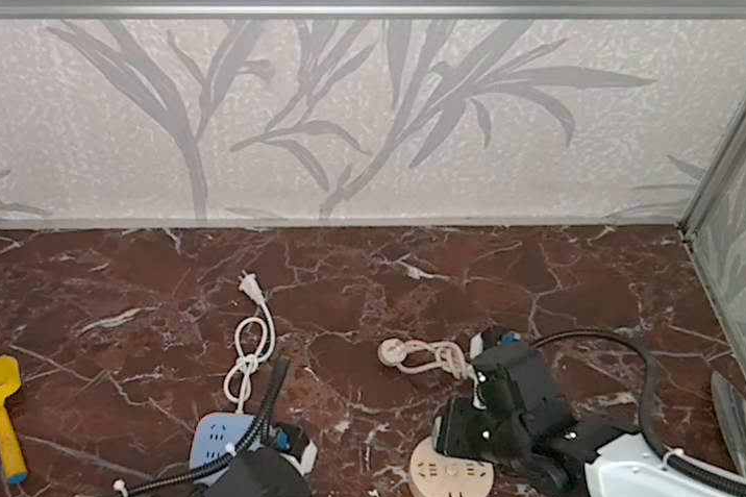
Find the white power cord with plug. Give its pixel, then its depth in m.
(254, 338), 1.097 m
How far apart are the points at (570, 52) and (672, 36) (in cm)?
13.3
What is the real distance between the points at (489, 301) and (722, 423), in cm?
34.4
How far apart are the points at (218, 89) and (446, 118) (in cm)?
33.8
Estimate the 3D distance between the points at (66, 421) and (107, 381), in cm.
7.6
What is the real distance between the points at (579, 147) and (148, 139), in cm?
66.1
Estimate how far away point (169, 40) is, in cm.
103.2
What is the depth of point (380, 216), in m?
1.28
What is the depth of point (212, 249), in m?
1.22
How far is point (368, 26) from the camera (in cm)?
102.3
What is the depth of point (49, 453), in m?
0.98
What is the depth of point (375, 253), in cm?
120.9
